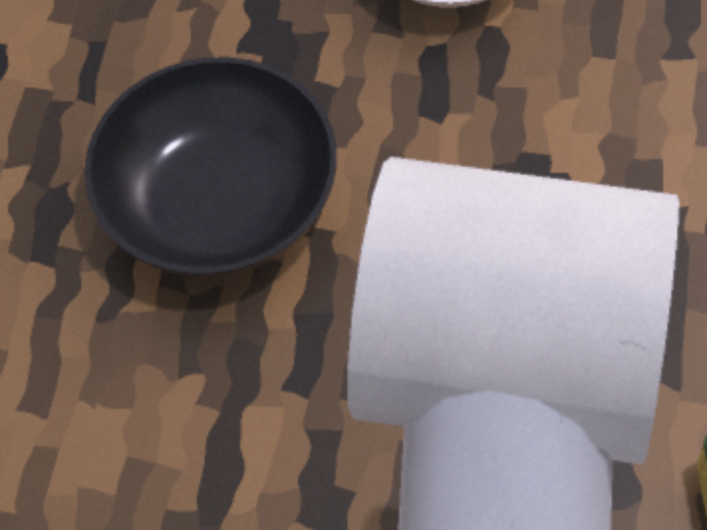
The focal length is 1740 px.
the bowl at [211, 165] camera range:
33.2 in
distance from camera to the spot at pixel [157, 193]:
33.0 in
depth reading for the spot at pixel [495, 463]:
12.8 in
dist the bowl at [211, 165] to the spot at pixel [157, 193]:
1.2 in
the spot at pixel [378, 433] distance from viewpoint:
30.7 in
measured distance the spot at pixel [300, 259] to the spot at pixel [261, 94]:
3.4 in
